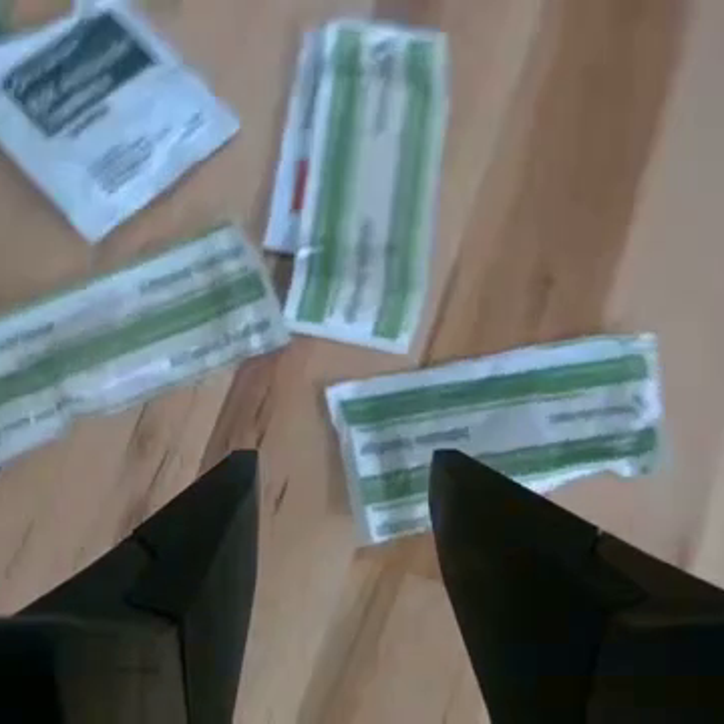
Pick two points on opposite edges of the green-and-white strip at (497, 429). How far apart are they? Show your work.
Real size ≈ 9.0 cm
Endpoints: (345, 466), (660, 391)
Size in pixels = sqrt((660 - 345)^2 + (466 - 391)^2) = 324 px
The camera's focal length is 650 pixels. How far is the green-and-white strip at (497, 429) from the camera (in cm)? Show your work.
Depth = focal length * real size / size in pixels = 650 * 9.0 / 324 = 18.1 cm
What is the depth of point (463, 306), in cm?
17.5
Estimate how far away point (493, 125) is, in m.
0.180
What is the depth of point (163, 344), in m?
0.164
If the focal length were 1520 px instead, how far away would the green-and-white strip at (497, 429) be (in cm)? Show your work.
Depth = focal length * real size / size in pixels = 1520 * 9.0 / 324 = 42.2 cm
